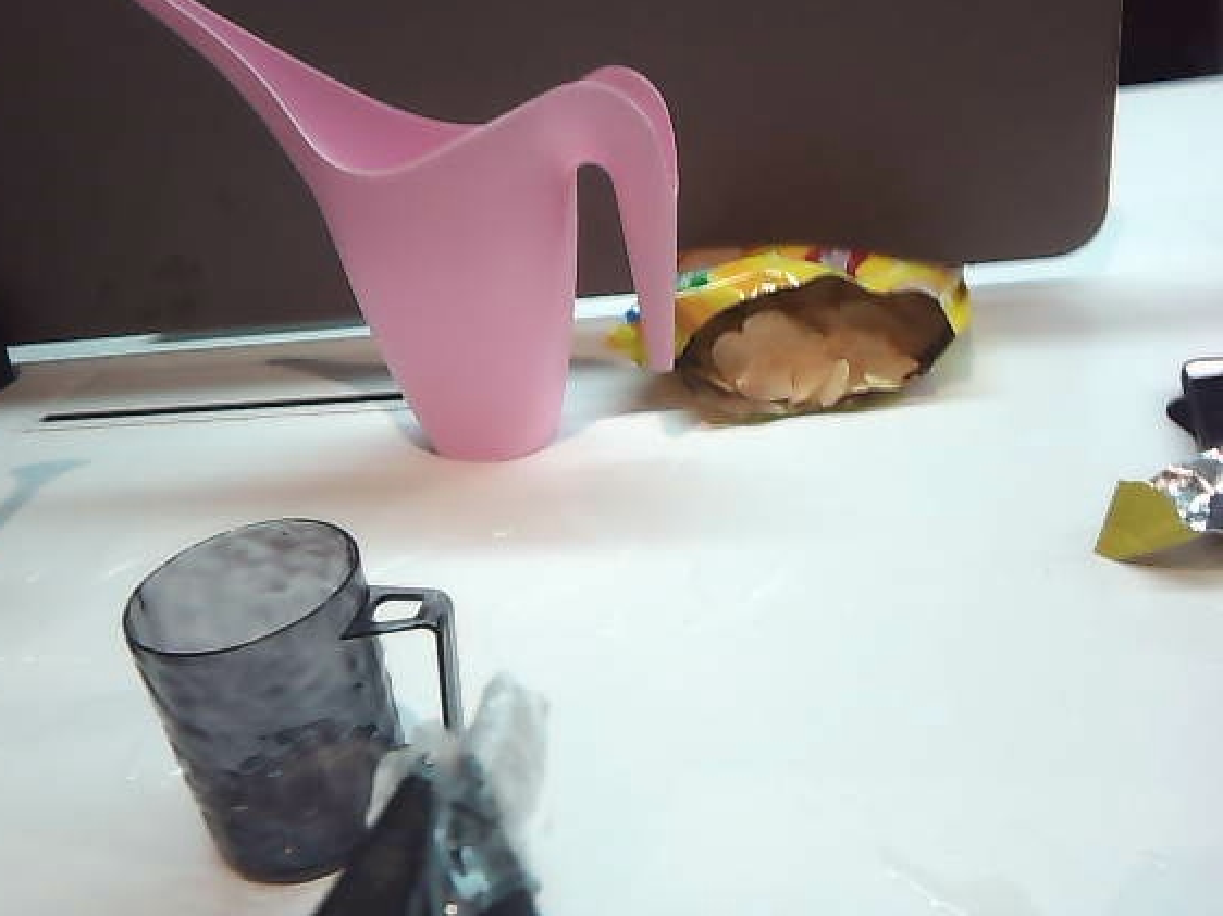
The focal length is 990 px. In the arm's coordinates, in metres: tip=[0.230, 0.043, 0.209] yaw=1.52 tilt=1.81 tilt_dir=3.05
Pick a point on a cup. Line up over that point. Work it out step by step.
Cup: at (292, 721)
Going straight down, the gripper lands: below the image
Gap right in the image ≈ -0.088 m
Gap up in the image ≈ 0.184 m
Image right, in the arm's axes = (cos(yaw), sin(yaw)) = (cos(1.52), sin(1.52)) = (0.051, 0.999)
Image up, in the arm's axes = (-sin(yaw), cos(yaw)) = (-0.999, 0.051)
Move = gap right × image right + gap up × image up = -0.088 × (0.051, 0.999) + 0.184 × (-0.999, 0.051) = (-0.188, -0.079) m
New position = tip + move = (0.230, 0.043) + (-0.188, -0.079) = (0.042, -0.036) m
Distance to move = √((-0.188)² + (-0.079)²) = 0.204 m
Lined up before the move (within 0.02 m)? 0.204 ≥ 0.02, so no
